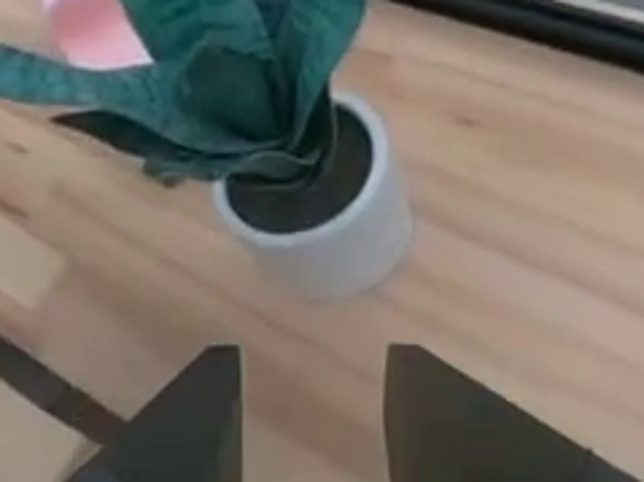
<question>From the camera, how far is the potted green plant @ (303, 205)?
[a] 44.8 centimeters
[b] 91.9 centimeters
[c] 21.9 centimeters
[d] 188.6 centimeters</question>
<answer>a</answer>
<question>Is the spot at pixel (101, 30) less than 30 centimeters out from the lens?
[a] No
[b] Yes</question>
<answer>a</answer>
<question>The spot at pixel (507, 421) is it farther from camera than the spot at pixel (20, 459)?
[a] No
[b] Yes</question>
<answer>a</answer>
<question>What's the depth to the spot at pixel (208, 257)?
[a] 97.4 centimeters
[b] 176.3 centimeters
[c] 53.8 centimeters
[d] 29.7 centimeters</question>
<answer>c</answer>
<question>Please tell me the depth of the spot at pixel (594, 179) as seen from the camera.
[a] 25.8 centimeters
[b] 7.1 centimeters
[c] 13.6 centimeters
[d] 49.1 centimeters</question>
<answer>d</answer>
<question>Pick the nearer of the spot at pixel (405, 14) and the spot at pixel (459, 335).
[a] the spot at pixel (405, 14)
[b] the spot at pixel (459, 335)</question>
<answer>b</answer>
